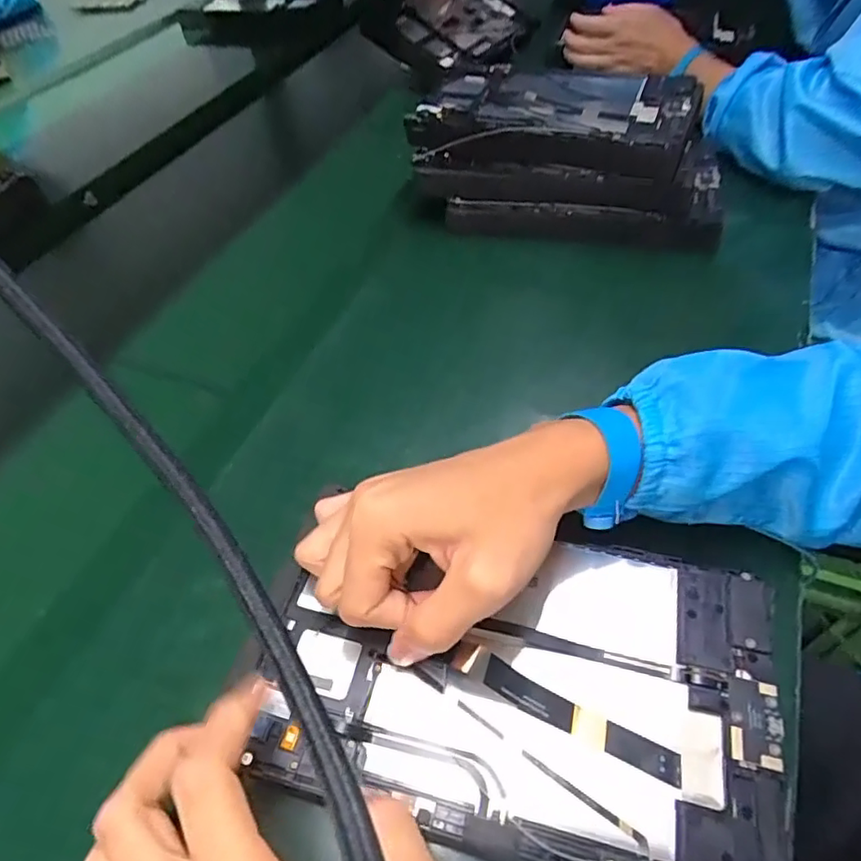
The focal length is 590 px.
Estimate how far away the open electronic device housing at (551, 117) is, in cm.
55.5
